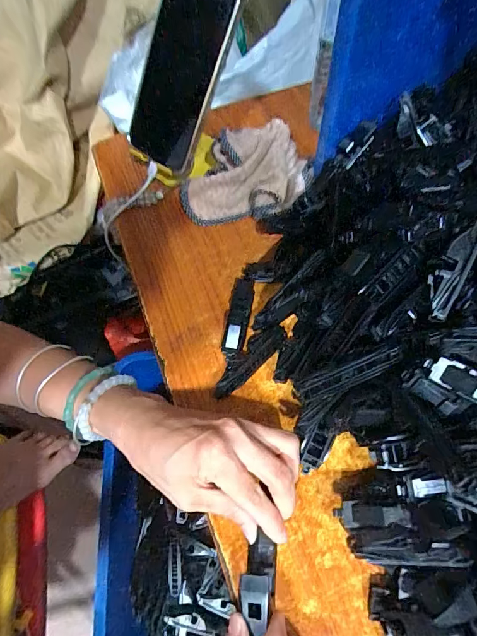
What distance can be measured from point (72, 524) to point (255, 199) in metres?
0.78

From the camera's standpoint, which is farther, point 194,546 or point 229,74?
point 229,74

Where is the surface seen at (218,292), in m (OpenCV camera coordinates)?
(-0.019, -0.025, 0.346)

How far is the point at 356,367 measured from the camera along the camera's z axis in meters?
0.25

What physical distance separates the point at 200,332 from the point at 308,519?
17.1cm

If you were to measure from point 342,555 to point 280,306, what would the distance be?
0.18 meters

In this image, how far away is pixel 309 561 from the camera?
9.66 inches

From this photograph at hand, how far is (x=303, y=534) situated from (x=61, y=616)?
0.74 m

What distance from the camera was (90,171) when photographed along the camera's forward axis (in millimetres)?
651

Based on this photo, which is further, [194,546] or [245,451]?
[194,546]

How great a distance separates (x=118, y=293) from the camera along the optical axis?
29.11 inches

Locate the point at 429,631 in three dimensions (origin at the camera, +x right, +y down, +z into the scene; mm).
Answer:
(109, 179, 206)

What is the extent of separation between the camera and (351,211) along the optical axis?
0.989 ft

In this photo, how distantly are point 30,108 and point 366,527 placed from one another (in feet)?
2.86

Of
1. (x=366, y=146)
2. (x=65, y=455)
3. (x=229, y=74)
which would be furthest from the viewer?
(x=229, y=74)

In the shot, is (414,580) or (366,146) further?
(366,146)

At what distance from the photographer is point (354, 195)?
1.010ft

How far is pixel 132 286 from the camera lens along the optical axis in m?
0.73

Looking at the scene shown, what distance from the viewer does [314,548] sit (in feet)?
0.82

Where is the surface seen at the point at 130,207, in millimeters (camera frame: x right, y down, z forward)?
(-122, -125, 408)

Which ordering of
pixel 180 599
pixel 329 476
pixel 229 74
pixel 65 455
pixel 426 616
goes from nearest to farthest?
pixel 426 616 → pixel 329 476 → pixel 65 455 → pixel 180 599 → pixel 229 74

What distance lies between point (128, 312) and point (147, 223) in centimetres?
41.0

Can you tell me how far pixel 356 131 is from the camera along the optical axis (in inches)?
13.01
